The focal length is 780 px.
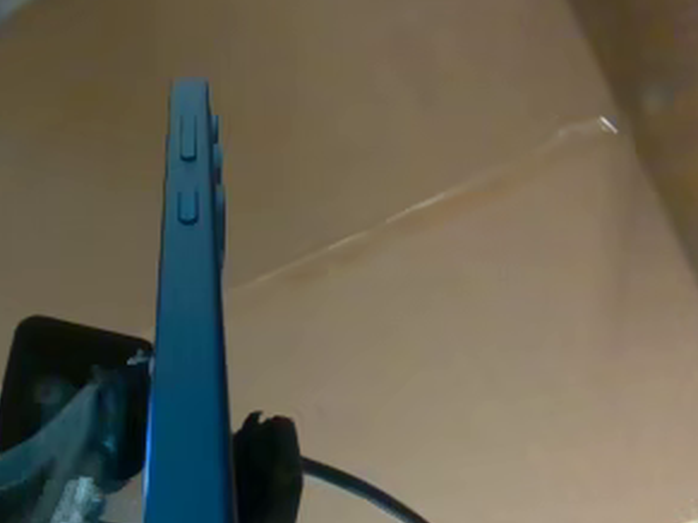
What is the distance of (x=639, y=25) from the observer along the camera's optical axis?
691 mm

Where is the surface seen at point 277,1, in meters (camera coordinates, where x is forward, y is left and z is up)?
(0.809, 0.076, 0.264)

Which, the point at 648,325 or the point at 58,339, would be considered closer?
the point at 58,339

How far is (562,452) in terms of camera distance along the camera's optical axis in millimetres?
812

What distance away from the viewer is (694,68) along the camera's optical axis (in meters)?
0.634

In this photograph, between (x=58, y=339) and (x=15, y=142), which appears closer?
(x=58, y=339)

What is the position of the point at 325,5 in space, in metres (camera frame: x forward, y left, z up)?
(0.809, 0.028, 0.256)

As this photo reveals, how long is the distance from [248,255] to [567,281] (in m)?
0.317

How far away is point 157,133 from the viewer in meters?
0.816

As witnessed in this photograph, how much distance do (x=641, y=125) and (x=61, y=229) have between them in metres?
0.584

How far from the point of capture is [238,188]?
81.6 cm

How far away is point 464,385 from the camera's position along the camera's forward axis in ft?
2.672

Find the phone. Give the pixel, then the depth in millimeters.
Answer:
[183, 413], 81 millimeters

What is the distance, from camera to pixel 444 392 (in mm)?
815

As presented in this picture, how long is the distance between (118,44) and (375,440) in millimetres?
498

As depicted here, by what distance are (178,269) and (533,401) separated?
75.2 centimetres

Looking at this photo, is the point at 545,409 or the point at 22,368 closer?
the point at 22,368

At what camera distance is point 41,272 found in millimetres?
826
